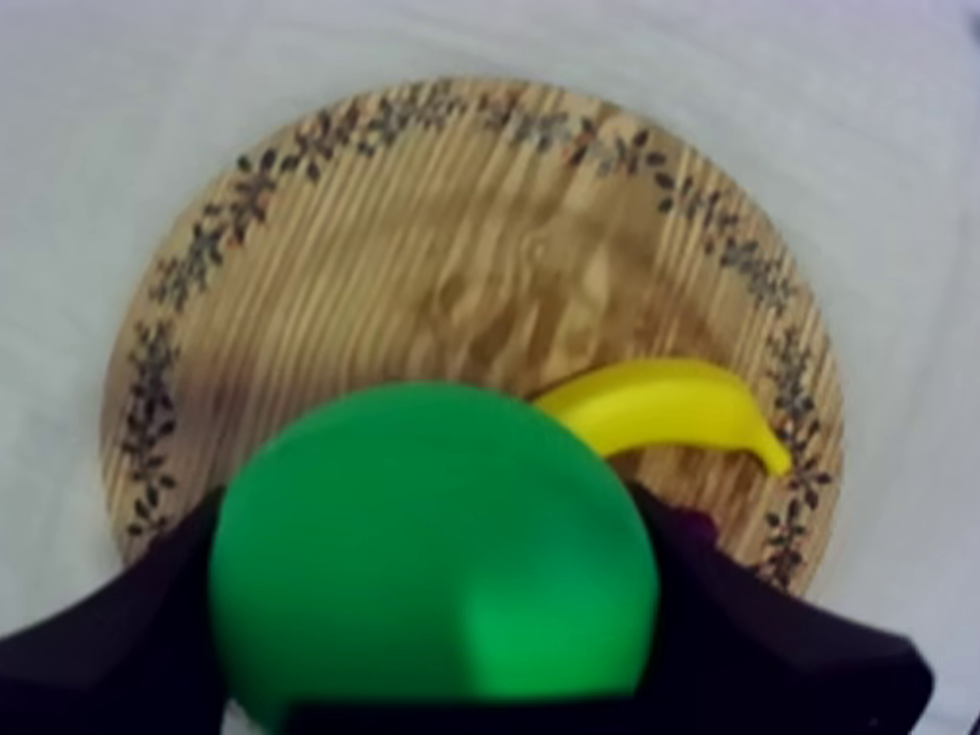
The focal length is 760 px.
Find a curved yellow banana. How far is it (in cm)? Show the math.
Position in the image: (644, 401)
Edges: (662, 442), (670, 359)
Apparent size = √((670 − 662)² + (442 − 359)²) = 83 px
True size ≈ 3.3 cm
Depth = focal length × true size ÷ apparent size = 760 × 3.3 ÷ 83 = 30.2 cm
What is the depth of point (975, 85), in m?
0.303
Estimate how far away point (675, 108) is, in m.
0.313
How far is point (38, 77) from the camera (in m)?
0.324
